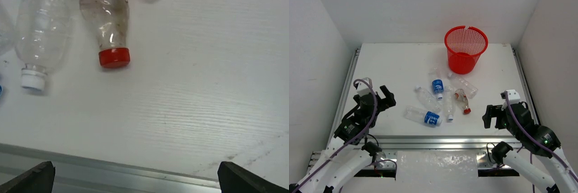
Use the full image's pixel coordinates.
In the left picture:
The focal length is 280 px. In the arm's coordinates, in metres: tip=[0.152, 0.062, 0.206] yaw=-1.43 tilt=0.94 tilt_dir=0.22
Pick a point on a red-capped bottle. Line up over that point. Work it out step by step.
Red-capped bottle: at (107, 16)
Spot straight below the gripper: (153, 156)
Error right in the image: about -0.053 m
Error up in the image: about 0.174 m
Image right, in the arm's axes = (cos(yaw), sin(yaw)) = (cos(-1.43), sin(-1.43)) = (0.140, -0.990)
Image up, in the arm's axes = (-sin(yaw), cos(yaw)) = (0.990, 0.140)
Move = error right * image right + error up * image up = -0.053 * (0.140, -0.990) + 0.174 * (0.990, 0.140) = (0.165, 0.077) m
New position = tip + move = (0.152, 0.062) + (0.165, 0.077) = (0.317, 0.139) m
Length of the move = sqrt(0.165^2 + 0.077^2) = 0.182 m
Lined up before moving (within 0.02 m)? 0.182 >= 0.02, so no
